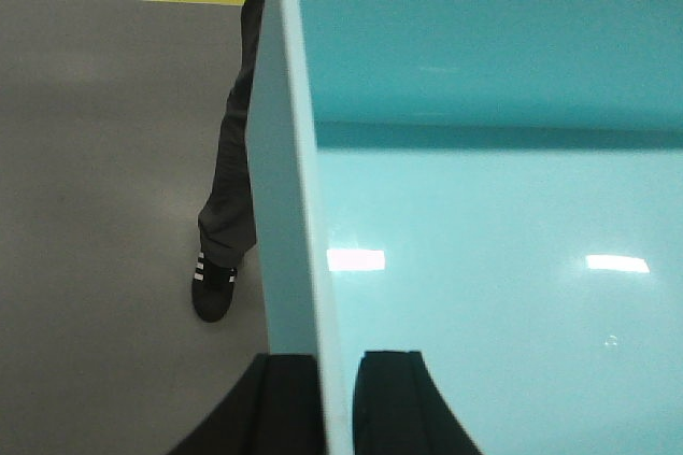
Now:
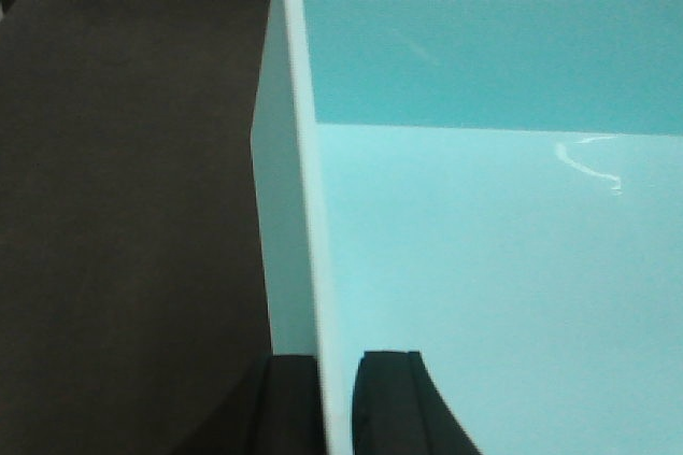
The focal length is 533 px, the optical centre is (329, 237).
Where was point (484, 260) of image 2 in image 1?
[462, 222]
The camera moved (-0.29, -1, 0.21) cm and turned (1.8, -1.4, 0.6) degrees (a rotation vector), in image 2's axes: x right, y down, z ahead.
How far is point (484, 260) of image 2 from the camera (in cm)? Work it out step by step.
Same point in image 1: (462, 222)
Lens distortion: small
With the camera's turn undone = (462, 222) rotated by (-1.8, 1.4, -0.6) degrees = (476, 237)
Disparity in y = 237 - 260 = -23 px
Pixels from centre = 237 - 237 = 0 px
Depth = (focal length × move down - pixels from centre × move ahead) / disparity = (533 × (-1) - 0 × 0.21) / (-23) = (-533 - 0) / (-23) = -533 / (-23) = 23.2 cm
